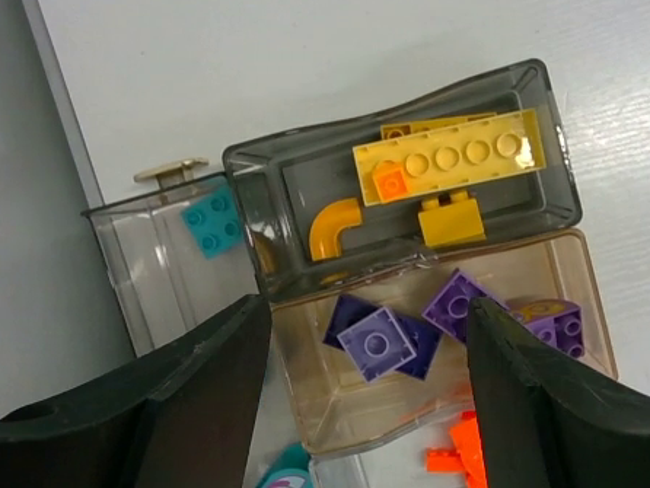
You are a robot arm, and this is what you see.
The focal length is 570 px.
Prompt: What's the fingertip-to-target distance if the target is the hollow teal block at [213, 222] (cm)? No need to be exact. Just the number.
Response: 20

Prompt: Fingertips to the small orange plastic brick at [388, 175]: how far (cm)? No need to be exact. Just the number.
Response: 15

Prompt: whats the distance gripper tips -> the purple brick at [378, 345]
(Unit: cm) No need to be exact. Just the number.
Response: 16

